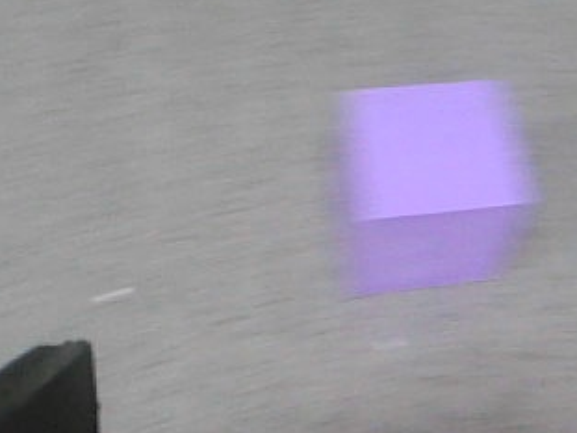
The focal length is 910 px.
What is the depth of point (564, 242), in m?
0.396
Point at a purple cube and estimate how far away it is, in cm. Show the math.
Pixel: (438, 186)
Opposite edges: (431, 84), (446, 282)
Size in the image = √((446 - 431)² + (282 - 84)²) = 199 px
Real size ≈ 8.0 cm
Depth = focal length × real size / size in the image = 910 × 8.0 / 199 = 36.6 cm
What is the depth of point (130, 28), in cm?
43.8
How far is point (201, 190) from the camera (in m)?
0.392
